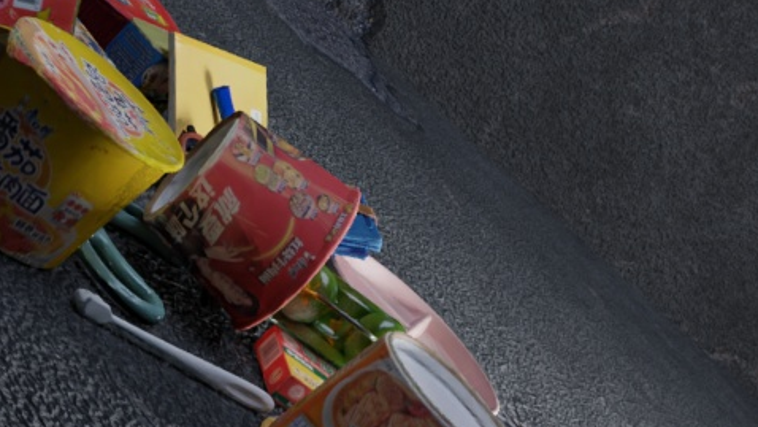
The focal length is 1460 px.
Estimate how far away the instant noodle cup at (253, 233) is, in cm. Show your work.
Edges: (358, 189), (232, 324)
Actual span across the line of sight ≈ 13.5 cm
Span in the image = √((358 − 232)² + (324 − 189)²) = 185 px
Distance = focal length × actual span ÷ span in the image = 1460 × 13.5 ÷ 185 = 106.5 cm
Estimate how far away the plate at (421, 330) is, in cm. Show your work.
Edges: (334, 257), (498, 400)
Actual span across the line of sight ≈ 21.5 cm
Span in the image = √((498 − 334)² + (400 − 257)²) = 218 px
Distance = focal length × actual span ÷ span in the image = 1460 × 21.5 ÷ 218 = 144.0 cm
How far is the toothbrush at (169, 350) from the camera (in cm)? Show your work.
Edges: (72, 294), (274, 410)
Actual span across the line of sight ≈ 15.4 cm
Span in the image = √((274 − 72)² + (410 − 294)²) = 233 px
Distance = focal length × actual span ÷ span in the image = 1460 × 15.4 ÷ 233 = 96.5 cm
